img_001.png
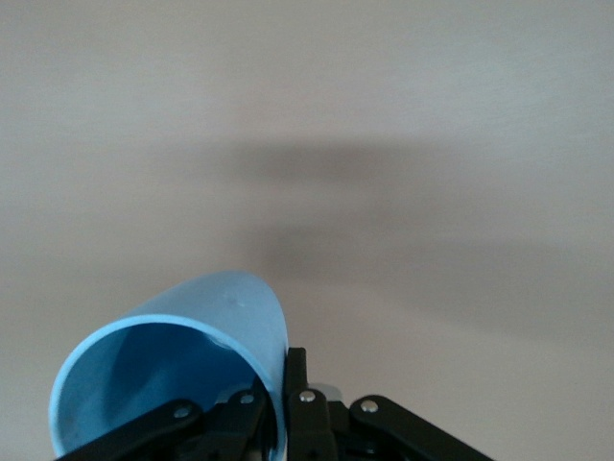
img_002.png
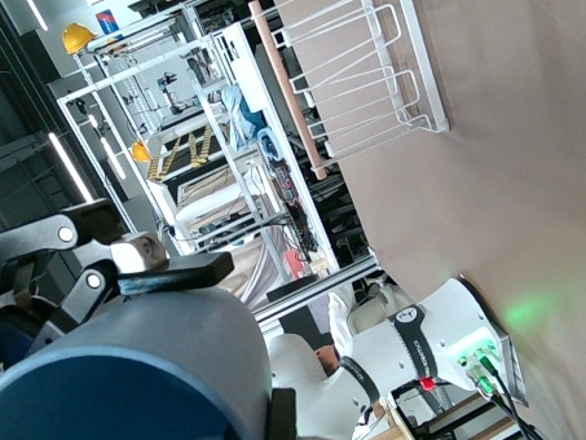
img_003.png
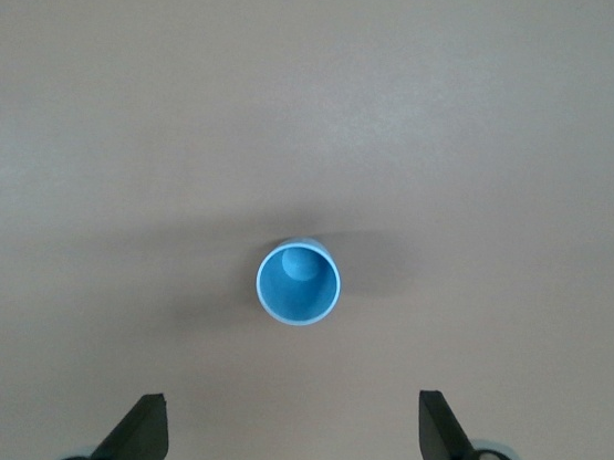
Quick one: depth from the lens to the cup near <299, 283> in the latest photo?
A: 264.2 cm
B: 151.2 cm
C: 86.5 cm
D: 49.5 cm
D
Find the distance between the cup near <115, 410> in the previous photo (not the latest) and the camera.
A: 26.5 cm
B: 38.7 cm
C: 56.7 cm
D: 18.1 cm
D
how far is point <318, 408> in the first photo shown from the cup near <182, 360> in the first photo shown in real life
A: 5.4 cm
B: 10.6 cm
B
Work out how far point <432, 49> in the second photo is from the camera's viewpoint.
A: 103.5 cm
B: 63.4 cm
B
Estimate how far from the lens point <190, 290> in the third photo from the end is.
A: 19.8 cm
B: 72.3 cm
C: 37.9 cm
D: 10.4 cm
A
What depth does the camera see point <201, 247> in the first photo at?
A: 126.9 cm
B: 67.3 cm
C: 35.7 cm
C
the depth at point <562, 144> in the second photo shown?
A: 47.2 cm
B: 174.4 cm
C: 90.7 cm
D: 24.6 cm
A
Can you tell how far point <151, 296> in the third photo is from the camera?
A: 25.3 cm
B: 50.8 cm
B
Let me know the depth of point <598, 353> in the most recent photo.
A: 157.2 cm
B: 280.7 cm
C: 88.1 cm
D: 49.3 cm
D
